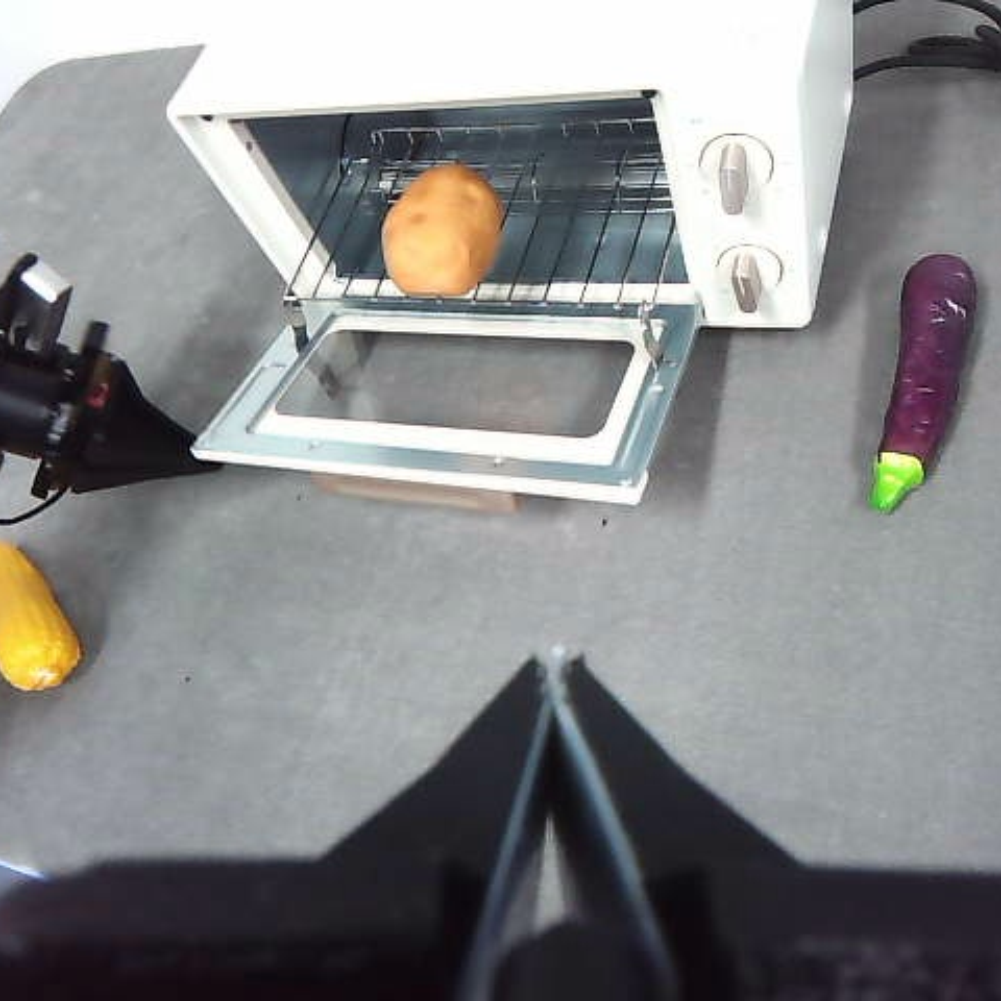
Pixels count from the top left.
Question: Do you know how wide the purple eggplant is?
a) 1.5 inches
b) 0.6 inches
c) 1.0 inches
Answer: a) 1.5 inches

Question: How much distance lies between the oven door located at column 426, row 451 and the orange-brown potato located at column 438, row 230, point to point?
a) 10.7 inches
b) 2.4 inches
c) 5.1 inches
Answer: c) 5.1 inches

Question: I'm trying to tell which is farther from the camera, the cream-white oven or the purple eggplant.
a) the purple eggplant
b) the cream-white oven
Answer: a) the purple eggplant

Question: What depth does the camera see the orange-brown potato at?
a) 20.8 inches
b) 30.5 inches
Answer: a) 20.8 inches

